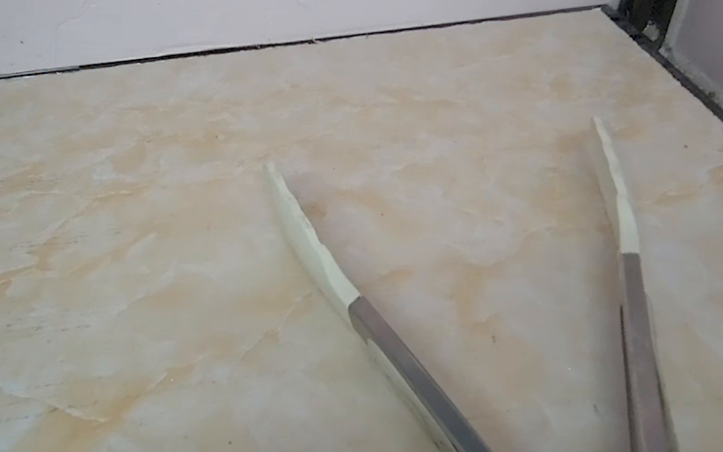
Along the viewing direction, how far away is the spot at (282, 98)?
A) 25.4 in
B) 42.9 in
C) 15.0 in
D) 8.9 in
C
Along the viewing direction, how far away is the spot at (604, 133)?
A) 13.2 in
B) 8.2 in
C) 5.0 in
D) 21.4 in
A
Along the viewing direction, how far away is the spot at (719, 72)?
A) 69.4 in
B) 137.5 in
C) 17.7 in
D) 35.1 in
C
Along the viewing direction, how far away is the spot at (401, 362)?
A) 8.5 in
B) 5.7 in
A
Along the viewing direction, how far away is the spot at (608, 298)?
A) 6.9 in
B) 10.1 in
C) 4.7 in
B
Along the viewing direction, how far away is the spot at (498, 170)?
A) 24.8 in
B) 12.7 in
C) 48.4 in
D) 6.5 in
B
